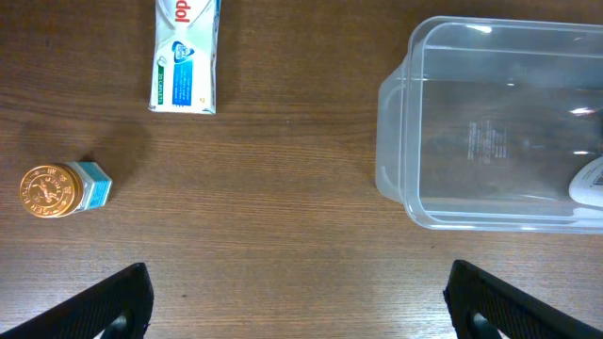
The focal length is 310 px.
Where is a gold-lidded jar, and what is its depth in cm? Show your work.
Position in the image: (51, 188)
Edge pixels: (51, 165), (51, 217)
Size in the image = 217 - 165 = 52 px
Actual size ≈ 3.7 cm
Distance from the camera = focal length * actual size / size in the image = 310 * 3.7 / 52 = 22.1 cm
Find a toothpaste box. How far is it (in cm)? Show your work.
Position in the image: (183, 88)
Edge pixels: (155, 54), (215, 57)
Size in the image = sqrt((215 - 155)^2 + (57 - 54)^2) = 60 px
Actual size ≈ 4.6 cm
Distance from the camera = focal length * actual size / size in the image = 310 * 4.6 / 60 = 23.8 cm
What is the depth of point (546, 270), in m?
0.302
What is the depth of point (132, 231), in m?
0.271
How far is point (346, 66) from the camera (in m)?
0.286
